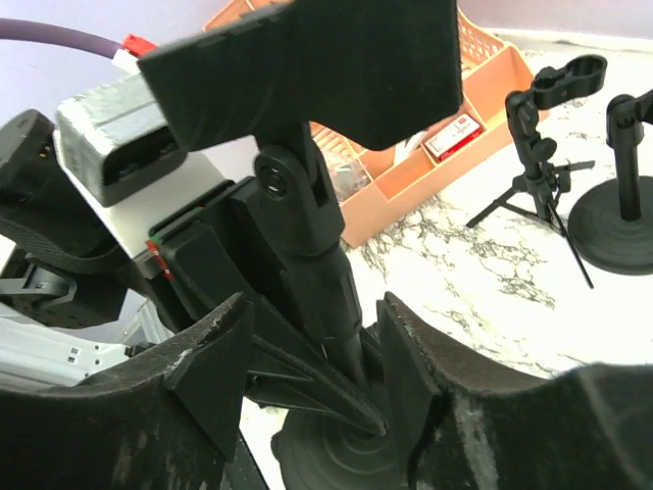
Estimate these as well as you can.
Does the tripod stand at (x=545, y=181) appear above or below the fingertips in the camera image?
Above
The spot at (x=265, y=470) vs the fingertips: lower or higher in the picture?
Lower
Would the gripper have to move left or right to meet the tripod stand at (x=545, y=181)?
right
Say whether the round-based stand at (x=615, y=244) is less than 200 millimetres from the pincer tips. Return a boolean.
False
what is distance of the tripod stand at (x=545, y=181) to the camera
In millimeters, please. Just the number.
389
